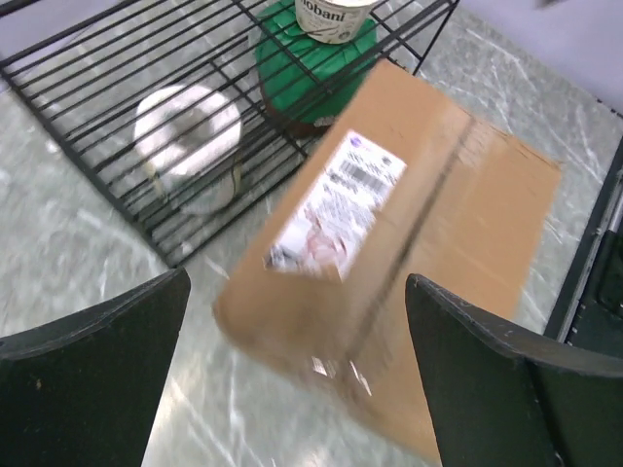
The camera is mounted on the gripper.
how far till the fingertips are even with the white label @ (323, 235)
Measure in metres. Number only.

0.087

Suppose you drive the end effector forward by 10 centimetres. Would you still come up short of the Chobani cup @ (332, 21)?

yes

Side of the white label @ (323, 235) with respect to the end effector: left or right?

right

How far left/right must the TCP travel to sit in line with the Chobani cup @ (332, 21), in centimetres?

right by 2.2

